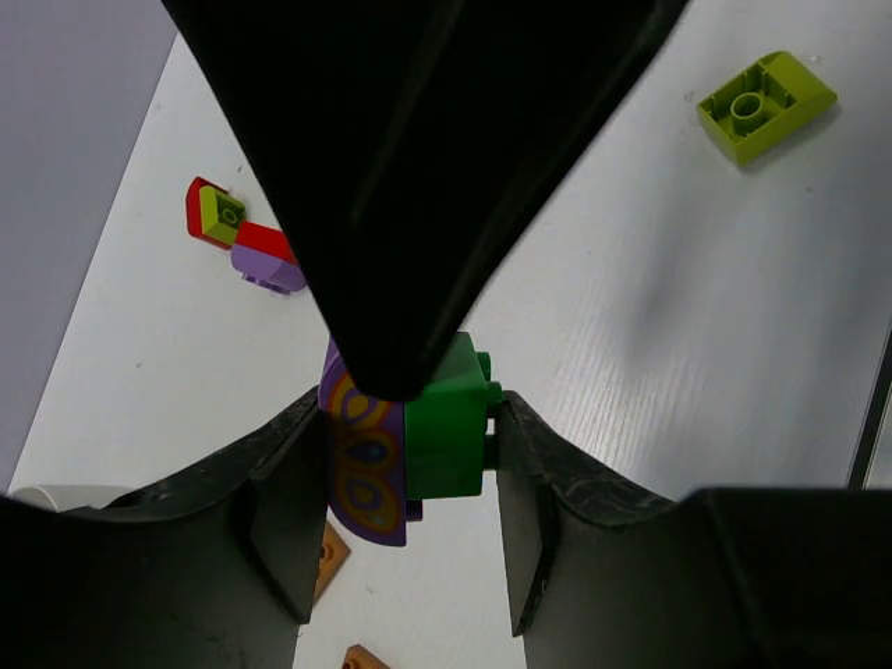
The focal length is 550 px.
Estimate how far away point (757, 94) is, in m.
0.249
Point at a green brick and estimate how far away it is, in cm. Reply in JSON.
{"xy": [448, 418], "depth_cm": 12.6}
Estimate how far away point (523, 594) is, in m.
0.097
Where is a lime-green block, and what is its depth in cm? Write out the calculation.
Location: (775, 96)
Edges: (743, 73), (787, 134)
Apparent size = sqrt((787 - 743)^2 + (134 - 73)^2) = 75 px
True size ≈ 3.5 cm
Depth = focal length * true size / apparent size = 550 * 3.5 / 75 = 25.7 cm
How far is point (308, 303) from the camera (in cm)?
40.9
